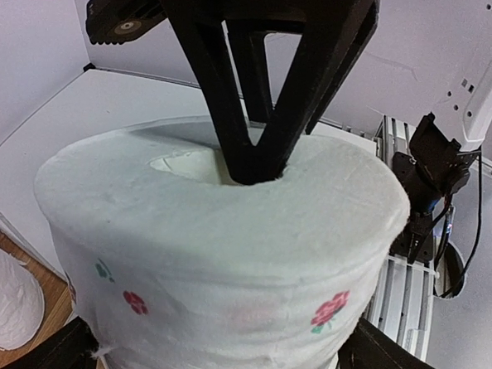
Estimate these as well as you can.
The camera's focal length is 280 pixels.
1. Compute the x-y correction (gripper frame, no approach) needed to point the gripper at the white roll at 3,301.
left 214 mm, down 103 mm
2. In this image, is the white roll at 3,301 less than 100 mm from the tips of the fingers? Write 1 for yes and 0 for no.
0
